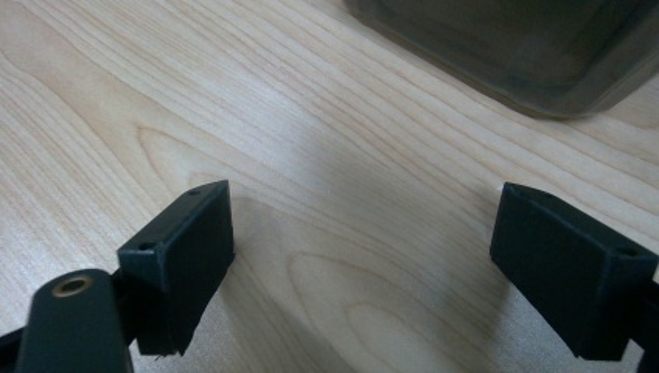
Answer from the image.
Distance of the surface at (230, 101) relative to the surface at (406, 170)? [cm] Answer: 7.1
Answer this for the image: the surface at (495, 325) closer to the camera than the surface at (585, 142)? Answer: Yes
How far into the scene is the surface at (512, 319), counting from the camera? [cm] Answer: 9.2
